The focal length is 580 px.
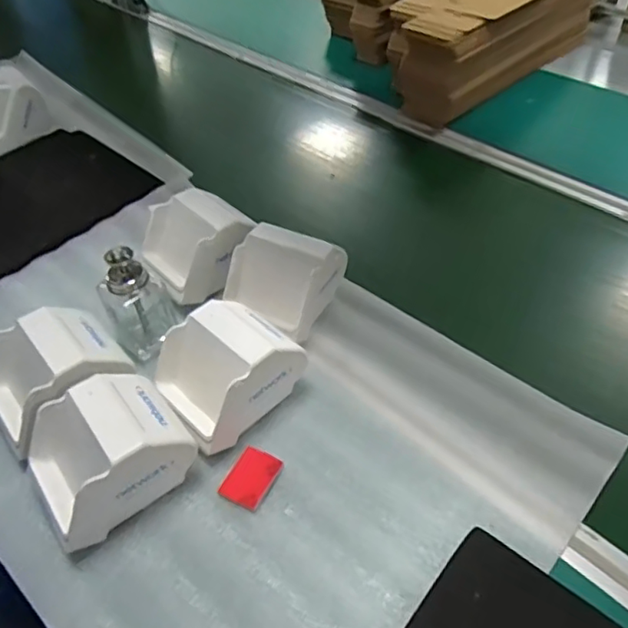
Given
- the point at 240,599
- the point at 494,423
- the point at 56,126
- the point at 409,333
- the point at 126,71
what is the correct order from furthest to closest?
the point at 126,71
the point at 56,126
the point at 409,333
the point at 494,423
the point at 240,599

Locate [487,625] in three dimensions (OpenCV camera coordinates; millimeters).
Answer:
(121, 217, 407)

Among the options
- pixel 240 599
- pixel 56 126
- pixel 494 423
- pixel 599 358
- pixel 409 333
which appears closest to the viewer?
pixel 240 599

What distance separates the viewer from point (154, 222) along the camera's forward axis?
26.20 inches

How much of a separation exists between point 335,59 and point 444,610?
41.18 inches

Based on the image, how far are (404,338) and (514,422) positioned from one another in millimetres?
136

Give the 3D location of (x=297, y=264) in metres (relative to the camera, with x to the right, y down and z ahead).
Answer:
(-0.016, -0.049, 0.575)

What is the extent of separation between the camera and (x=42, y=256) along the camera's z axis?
70.7cm

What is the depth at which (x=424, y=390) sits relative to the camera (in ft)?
1.850

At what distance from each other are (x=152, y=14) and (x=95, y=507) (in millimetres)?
1332

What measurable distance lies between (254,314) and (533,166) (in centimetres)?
54.7

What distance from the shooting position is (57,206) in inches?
33.15

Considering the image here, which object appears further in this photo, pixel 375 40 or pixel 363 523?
pixel 375 40

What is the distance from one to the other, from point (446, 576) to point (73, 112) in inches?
37.40

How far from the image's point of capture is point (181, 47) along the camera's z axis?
4.799 ft

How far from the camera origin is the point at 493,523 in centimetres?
46.8

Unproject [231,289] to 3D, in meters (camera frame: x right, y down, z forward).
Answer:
(-0.086, -0.026, 0.610)

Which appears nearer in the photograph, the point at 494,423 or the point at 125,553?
the point at 125,553

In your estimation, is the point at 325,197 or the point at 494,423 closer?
the point at 494,423

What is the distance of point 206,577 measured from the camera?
0.451m

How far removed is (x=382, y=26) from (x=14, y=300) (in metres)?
0.766

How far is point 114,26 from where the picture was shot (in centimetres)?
144.9

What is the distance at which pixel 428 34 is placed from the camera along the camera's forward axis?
2.808ft
